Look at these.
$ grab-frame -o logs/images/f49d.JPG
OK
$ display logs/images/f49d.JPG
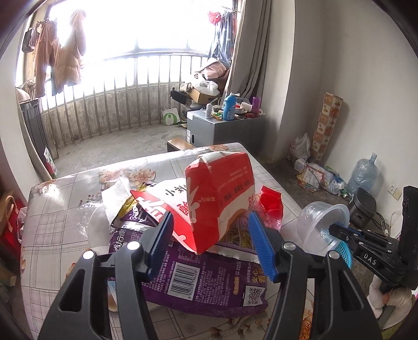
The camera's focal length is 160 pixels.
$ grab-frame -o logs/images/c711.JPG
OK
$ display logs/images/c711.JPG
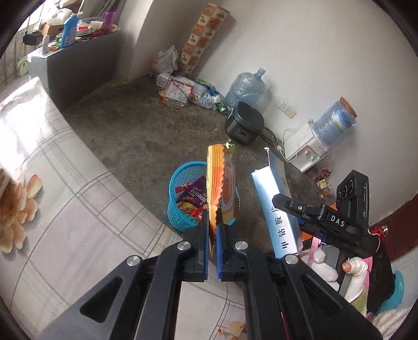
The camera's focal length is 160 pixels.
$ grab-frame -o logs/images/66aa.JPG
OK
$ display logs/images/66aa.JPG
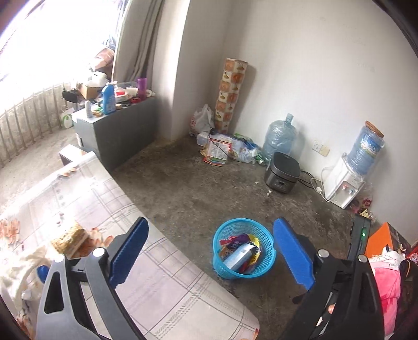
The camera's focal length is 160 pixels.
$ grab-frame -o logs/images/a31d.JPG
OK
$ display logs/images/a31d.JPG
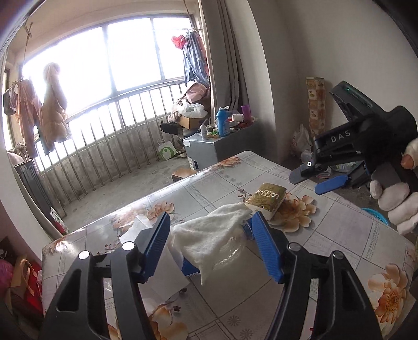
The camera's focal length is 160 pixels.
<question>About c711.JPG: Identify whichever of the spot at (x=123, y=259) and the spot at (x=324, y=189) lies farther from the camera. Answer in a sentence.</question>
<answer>The spot at (x=324, y=189) is the farther one.</answer>
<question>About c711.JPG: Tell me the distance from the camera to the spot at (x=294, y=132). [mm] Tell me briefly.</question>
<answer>Approximately 1397 mm.</answer>
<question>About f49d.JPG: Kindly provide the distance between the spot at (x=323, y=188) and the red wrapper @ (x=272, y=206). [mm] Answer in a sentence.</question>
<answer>It comes to 1239 mm.</answer>
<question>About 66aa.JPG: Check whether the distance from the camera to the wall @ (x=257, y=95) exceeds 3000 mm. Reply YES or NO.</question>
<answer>NO</answer>
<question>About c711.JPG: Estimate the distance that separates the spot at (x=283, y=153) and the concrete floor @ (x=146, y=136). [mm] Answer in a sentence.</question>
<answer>The distance is about 1189 mm.</answer>
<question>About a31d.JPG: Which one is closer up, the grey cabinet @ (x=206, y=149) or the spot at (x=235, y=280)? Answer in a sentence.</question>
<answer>The spot at (x=235, y=280) is closest.</answer>
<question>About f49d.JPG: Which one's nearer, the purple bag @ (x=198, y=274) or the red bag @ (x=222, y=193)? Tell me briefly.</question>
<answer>Should be the purple bag.</answer>
